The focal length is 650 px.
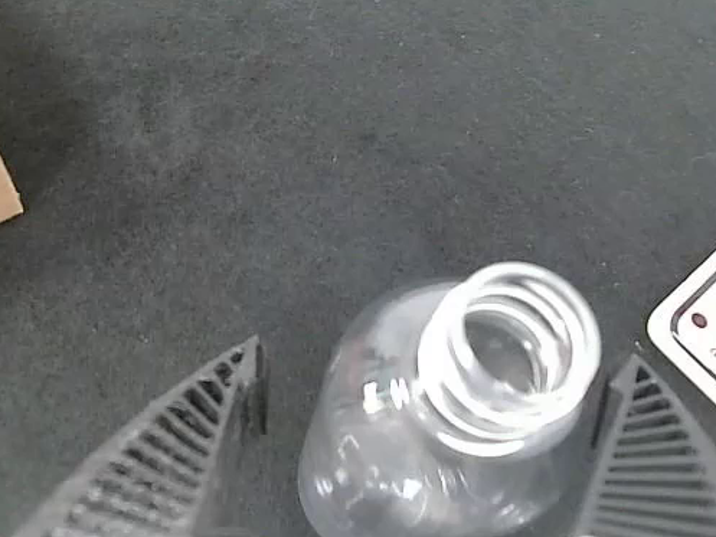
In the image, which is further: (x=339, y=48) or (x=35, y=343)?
(x=339, y=48)

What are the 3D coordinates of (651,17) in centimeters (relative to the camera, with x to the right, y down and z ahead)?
(12.0, -10.2, 27.3)

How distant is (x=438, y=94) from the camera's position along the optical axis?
9.52 inches

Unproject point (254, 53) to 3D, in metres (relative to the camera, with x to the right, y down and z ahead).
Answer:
(-0.038, -0.079, 0.240)

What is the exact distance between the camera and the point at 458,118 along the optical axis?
238mm

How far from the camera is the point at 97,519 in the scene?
3.37 inches

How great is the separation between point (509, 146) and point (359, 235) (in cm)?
6.7

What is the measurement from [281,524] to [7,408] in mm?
81

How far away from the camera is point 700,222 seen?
0.231 meters

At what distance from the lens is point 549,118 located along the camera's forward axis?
24.3 cm

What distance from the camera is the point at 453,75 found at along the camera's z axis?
24.7cm

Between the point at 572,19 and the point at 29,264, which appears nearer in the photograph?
the point at 29,264

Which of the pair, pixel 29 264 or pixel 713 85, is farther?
pixel 713 85

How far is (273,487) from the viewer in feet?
0.575

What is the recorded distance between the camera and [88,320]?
0.618 ft

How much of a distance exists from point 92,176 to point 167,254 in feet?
0.126

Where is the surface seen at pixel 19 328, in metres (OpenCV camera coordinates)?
(-0.097, 0.017, 0.185)

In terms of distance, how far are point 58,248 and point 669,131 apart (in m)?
0.217

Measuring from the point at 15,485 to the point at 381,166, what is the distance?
5.71 inches

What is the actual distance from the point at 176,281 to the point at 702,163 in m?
0.190

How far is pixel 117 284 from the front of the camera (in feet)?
0.637
